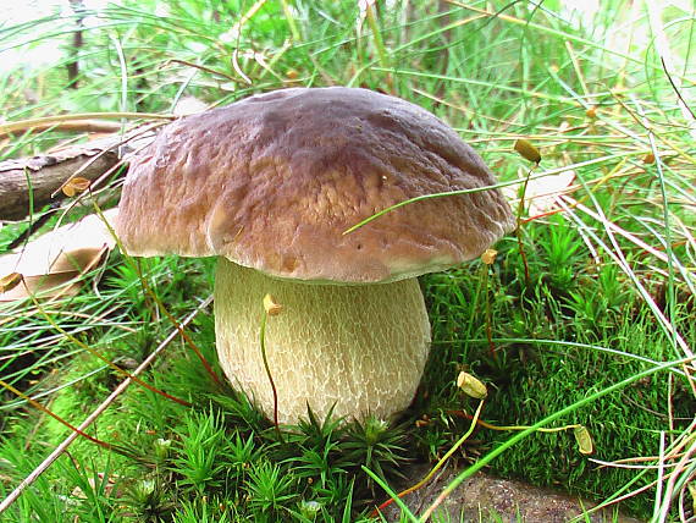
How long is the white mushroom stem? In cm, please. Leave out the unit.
6.6
